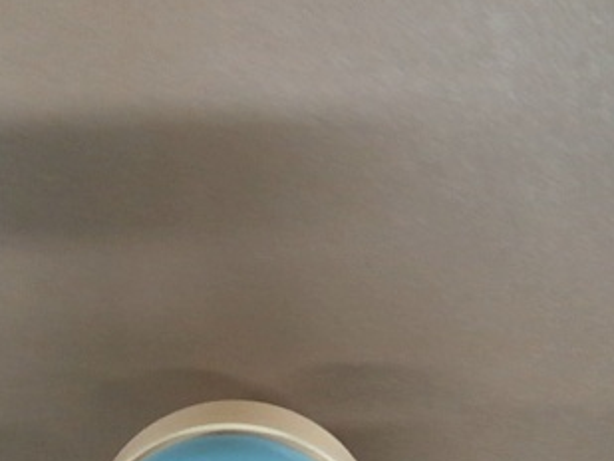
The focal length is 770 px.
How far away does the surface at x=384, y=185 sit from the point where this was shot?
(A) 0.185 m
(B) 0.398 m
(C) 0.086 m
(A)
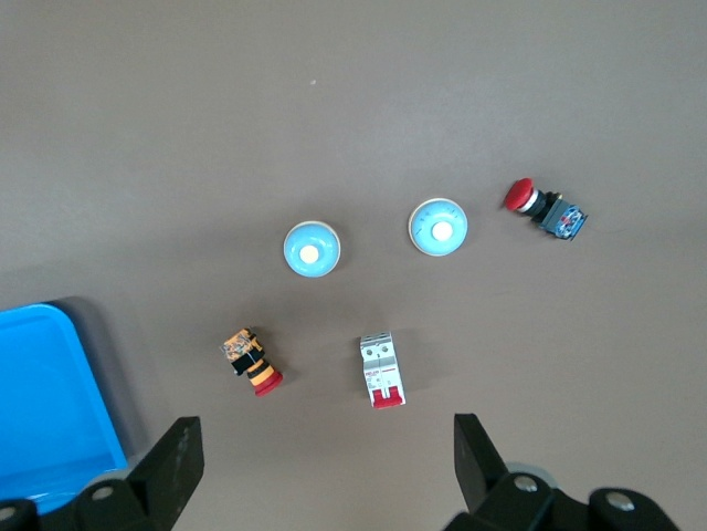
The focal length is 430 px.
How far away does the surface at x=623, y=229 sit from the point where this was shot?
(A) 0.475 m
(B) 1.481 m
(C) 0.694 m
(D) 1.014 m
(A)
